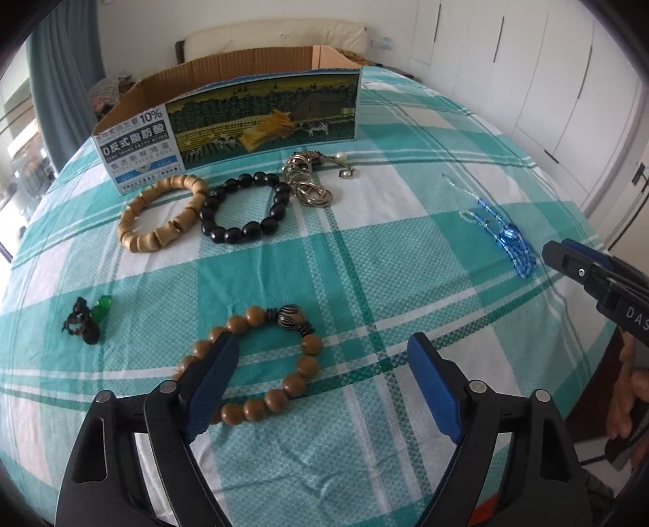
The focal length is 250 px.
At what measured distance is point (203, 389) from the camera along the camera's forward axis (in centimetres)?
7.2

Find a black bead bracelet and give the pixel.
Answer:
(243, 211)

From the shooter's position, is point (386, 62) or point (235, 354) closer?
point (235, 354)

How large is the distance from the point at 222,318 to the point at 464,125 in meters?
0.449

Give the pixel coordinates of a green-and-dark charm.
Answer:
(87, 320)

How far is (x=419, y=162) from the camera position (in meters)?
0.233

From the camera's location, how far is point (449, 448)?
0.091 metres

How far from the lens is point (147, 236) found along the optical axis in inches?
5.80

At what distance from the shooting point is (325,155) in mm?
228

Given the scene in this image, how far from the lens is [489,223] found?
7.31 inches

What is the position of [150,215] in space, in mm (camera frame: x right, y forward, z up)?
(-149, 177, 46)

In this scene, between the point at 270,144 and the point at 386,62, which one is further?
the point at 386,62

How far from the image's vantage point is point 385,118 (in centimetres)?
29.7

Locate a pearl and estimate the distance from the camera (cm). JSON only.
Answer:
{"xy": [340, 157], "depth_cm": 21.6}

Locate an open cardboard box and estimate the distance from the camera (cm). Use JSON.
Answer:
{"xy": [264, 118], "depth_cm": 19.8}

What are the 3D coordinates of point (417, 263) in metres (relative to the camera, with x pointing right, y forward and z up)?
(0.063, 0.157, 0.003)

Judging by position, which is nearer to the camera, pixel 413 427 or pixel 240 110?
pixel 413 427

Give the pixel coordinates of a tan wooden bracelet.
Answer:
(162,215)

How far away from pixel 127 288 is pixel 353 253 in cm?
15.9

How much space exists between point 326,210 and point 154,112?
0.177 m

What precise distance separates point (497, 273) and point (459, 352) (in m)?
0.077

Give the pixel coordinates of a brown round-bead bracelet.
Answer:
(260, 361)

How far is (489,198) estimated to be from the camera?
208 mm
